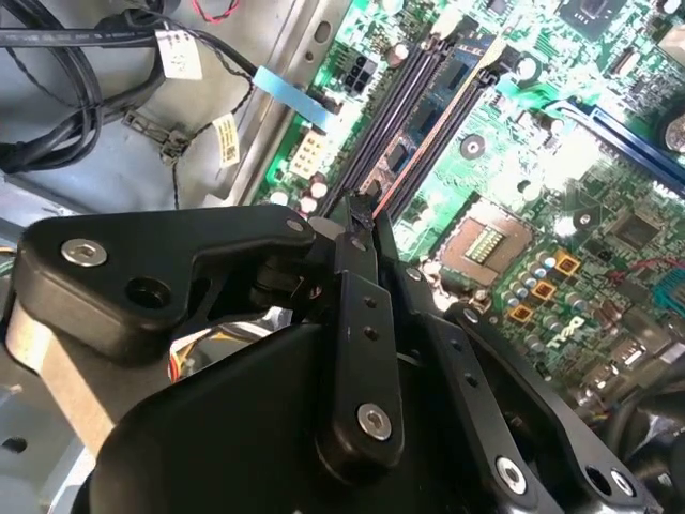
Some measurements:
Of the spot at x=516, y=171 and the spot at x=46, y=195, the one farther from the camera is the spot at x=516, y=171.
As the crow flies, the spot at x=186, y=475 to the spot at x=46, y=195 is 16 centimetres.
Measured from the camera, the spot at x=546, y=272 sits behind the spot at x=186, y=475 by 18 centimetres.
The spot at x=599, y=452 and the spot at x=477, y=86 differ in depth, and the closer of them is the spot at x=599, y=452.
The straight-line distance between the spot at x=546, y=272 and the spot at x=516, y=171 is 6 centimetres.
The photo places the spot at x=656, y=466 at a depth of 19 centimetres.
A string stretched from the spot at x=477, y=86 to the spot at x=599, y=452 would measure 15 centimetres.
